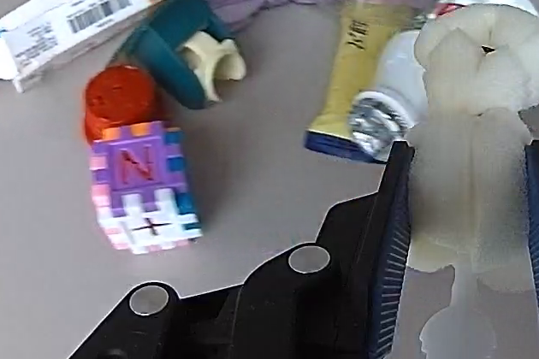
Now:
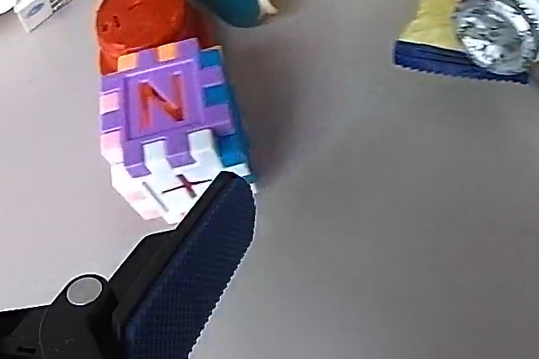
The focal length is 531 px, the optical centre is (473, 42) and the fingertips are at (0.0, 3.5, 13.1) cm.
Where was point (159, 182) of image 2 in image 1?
[132, 222]
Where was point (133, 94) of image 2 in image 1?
[116, 158]
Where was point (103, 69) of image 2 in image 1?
[91, 135]
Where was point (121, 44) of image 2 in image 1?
[106, 119]
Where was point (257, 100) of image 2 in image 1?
[203, 167]
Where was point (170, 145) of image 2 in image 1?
[142, 197]
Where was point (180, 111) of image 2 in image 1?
[150, 173]
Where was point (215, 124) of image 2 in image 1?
[174, 184]
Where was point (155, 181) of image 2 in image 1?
[129, 221]
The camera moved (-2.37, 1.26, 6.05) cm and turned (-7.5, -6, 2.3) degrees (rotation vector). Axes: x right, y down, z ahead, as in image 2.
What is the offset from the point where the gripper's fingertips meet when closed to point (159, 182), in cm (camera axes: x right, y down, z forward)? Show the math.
Match in image 1: (132, 222)
Lens distortion: too large to triangulate
Estimated depth ≈ 12.0 cm
Right of the camera ≈ -8.4 cm
Down from the camera ≈ 3.8 cm
From the fingertips = (right, down, depth) − fingertips = (-8.4, 3.8, 12.0) − (0.0, 3.5, 13.1) = (-8.4, 0.3, -1.1) cm
Would closing now pinch that exact spot? no
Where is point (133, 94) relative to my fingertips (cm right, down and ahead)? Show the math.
Match in image 1: (116, 158)
Lens distortion: too large to triangulate
Estimated depth ≈ 12.6 cm
Right of the camera ≈ -9.5 cm
Down from the camera ≈ 1.5 cm
From the fingertips = (right, down, depth) − fingertips = (-9.5, 1.5, 12.6) − (0.0, 3.5, 13.1) = (-9.5, -2.0, -0.5) cm
Would closing now pinch that exact spot? no
